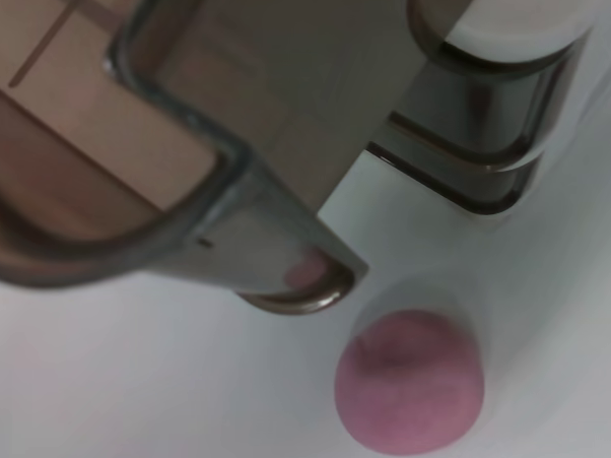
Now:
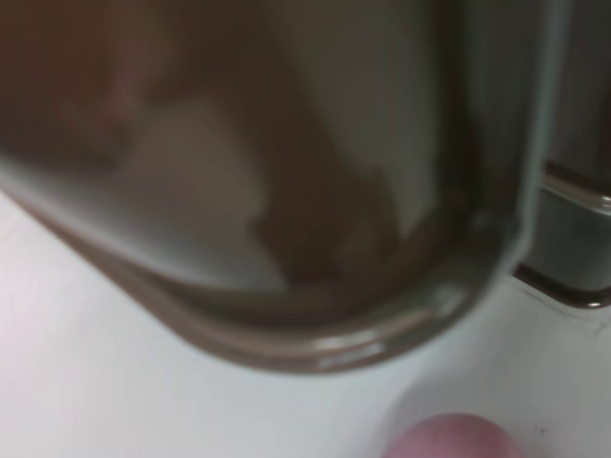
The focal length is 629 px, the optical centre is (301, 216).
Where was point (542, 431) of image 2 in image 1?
[453, 298]
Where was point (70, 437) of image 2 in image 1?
[112, 316]
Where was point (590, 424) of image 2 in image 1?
[486, 293]
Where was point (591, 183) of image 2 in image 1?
[466, 153]
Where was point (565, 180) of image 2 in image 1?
[451, 150]
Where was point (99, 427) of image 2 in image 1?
[134, 307]
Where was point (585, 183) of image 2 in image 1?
[463, 152]
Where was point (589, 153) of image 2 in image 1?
[461, 139]
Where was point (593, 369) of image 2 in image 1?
[490, 255]
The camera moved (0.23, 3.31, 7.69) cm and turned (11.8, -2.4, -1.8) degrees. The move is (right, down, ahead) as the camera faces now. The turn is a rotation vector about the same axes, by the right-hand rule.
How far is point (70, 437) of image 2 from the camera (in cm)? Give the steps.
In image 1: (112, 316)
Lens distortion: small
With the camera's turn undone = (112, 316) rotated by (-11.8, 2.4, 1.8) degrees = (126, 447)
Disparity in x = 126 − 70 = 56 px
Pixels from centre = 126 − 301 = -175 px
Depth = (focal length × move right − pixels from centre × move ahead) / disparity = (629 × 0.23 − (-175) × 7.69) / 56 = (144.67 − (-1345.75)) / 56 = 1490.42 / 56 = 26.6 cm
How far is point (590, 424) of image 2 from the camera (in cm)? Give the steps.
In image 1: (486, 293)
Lens distortion: small
With the camera's turn undone = (486, 293) rotated by (-11.8, 2.4, 1.8) degrees = (520, 439)
Disparity in x = 520 − 590 = -70 px
Pixels from centre = 520 − 301 = 219 px
Depth = (focal length × move right − pixels from centre × move ahead) / disparity = (629 × 0.23 − 219 × 7.69) / (-70) = (144.67 − 1684.11) / (-70) = -1539.44 / (-70) = 22.0 cm
